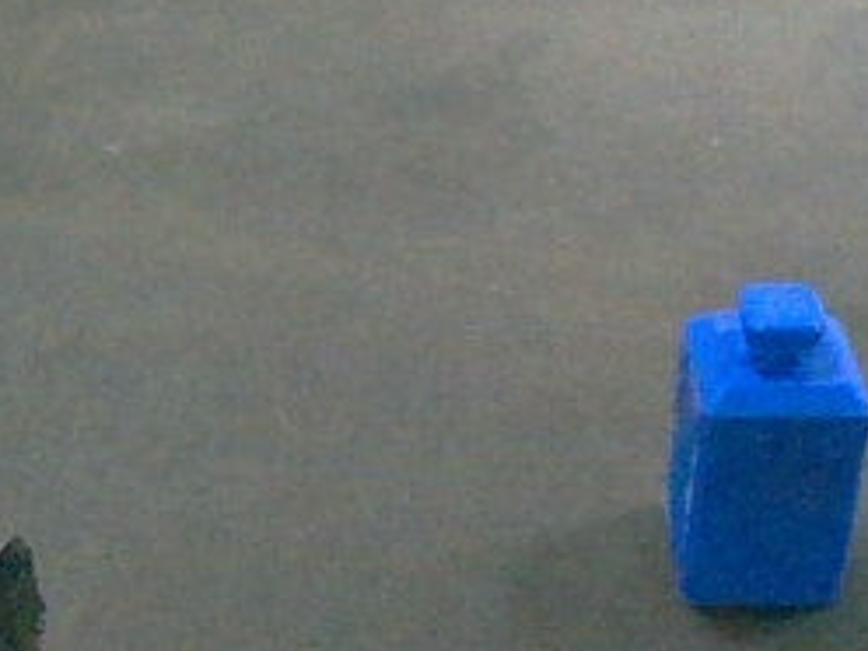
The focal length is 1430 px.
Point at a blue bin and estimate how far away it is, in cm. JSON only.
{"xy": [771, 400], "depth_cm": 37.3}
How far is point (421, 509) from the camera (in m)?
0.445
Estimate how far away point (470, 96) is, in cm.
72.9
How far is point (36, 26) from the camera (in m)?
0.807
